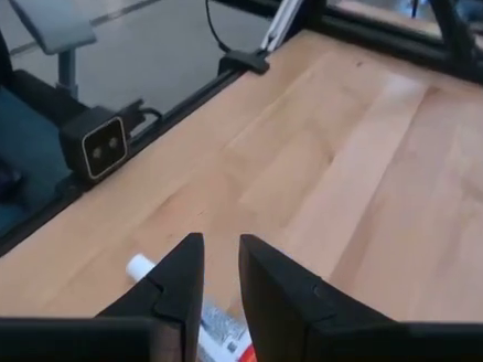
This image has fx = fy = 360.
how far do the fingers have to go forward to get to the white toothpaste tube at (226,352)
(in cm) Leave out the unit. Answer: 6
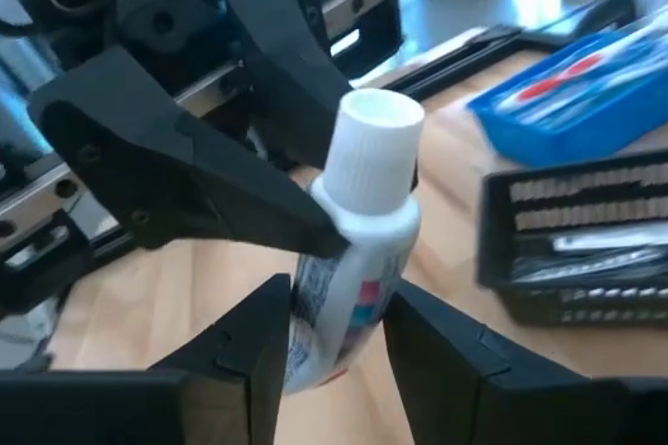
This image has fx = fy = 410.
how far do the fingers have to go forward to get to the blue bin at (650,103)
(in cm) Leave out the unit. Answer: 25
